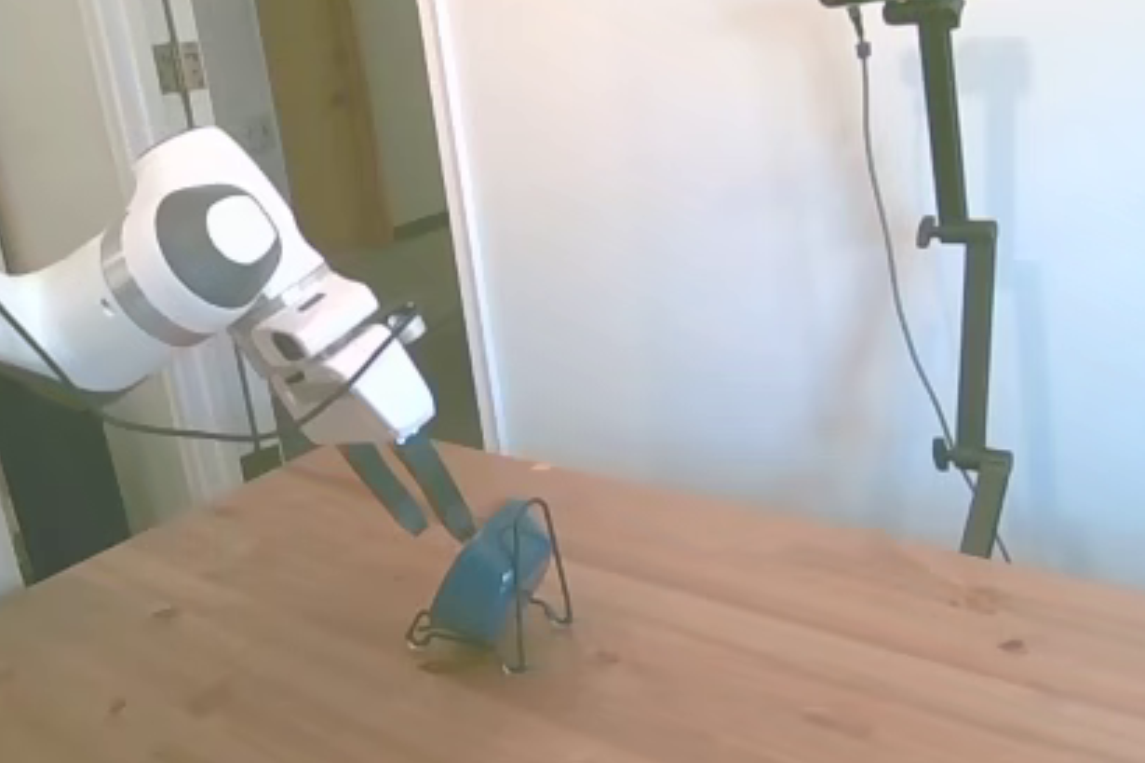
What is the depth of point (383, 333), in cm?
75.2
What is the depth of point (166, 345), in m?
0.706
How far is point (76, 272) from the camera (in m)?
0.703
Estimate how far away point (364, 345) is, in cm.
74.5
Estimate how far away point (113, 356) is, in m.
0.706
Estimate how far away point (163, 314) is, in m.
0.686
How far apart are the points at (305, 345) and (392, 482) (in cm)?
19.1
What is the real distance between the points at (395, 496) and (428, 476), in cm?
9.8
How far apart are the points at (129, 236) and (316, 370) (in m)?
0.155
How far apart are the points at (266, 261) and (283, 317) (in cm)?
6.6
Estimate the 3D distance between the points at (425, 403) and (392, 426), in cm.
2.8
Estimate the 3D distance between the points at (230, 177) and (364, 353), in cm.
15.6
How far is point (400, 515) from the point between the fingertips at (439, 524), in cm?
4.4
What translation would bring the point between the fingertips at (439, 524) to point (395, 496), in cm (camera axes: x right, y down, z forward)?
-3.8, -1.7, 2.8
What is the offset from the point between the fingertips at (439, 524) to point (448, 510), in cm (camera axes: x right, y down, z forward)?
1.0, -2.0, -4.9
